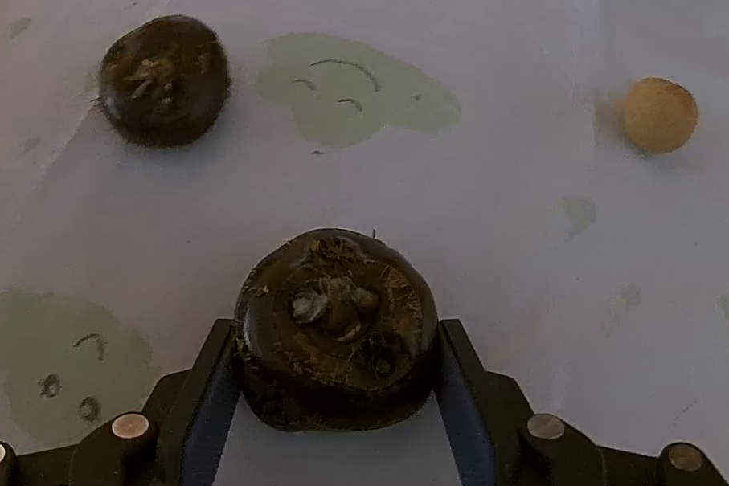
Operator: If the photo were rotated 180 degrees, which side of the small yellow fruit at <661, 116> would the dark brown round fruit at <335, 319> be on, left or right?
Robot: right
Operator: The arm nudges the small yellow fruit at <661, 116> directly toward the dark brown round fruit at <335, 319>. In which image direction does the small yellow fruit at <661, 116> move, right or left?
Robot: left
